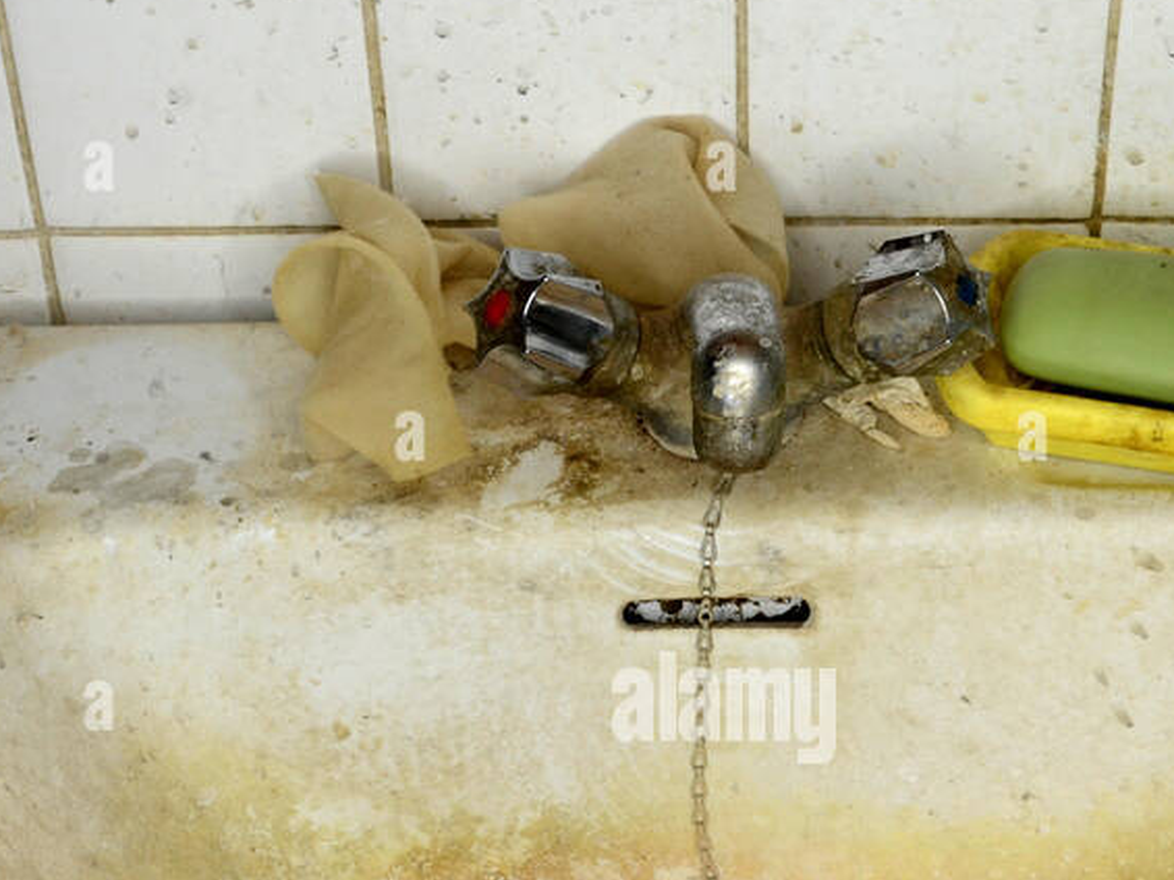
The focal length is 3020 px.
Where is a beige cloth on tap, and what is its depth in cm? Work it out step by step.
Pixel: (430, 277)
Edge pixels: (318, 358), (760, 173)
Apparent span = sqrt((760 - 318)^2 + (358 - 173)^2) = 479 px
True span ≈ 13.6 cm
Distance = focal length * true span / apparent span = 3020 * 13.6 / 479 = 85.7 cm
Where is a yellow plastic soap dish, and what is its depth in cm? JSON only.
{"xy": [1166, 426], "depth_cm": 83.1}
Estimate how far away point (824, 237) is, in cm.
89.5
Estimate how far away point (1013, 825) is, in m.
0.885
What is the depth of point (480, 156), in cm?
88.0
